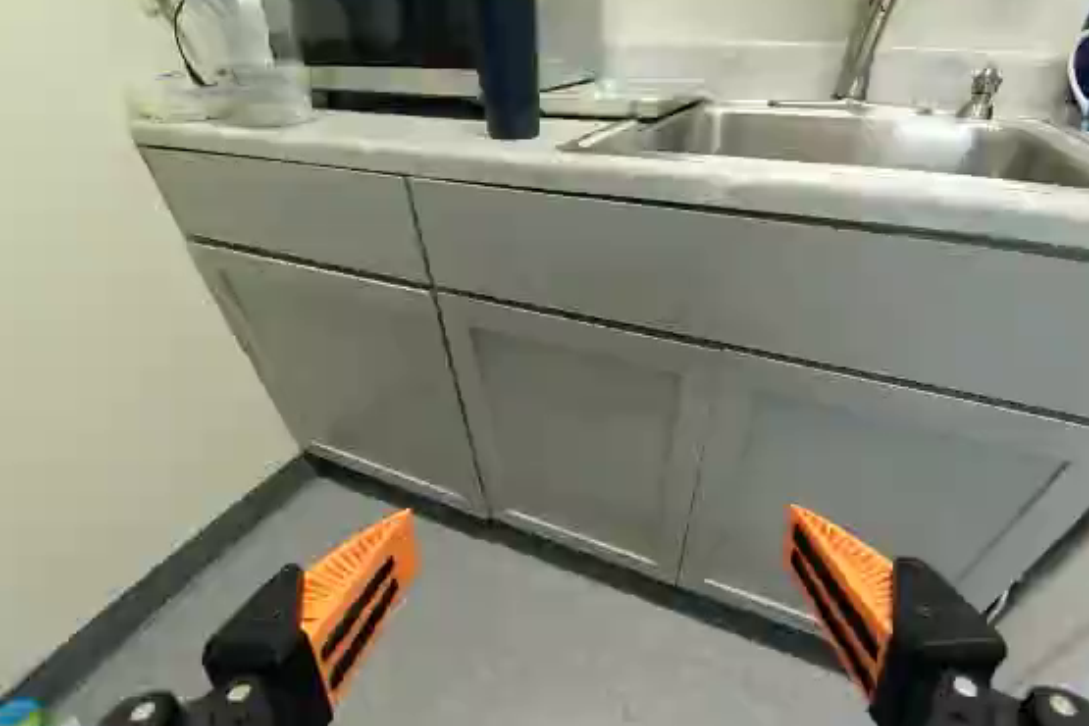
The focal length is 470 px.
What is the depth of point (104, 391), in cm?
85.3
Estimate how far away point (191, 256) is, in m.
0.92
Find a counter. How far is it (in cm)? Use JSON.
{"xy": [373, 150], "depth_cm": 62.3}
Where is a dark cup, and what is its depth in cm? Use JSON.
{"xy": [507, 55], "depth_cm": 56.1}
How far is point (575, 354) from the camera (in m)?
0.72
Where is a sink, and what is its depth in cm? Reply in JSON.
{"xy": [903, 146], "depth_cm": 76.4}
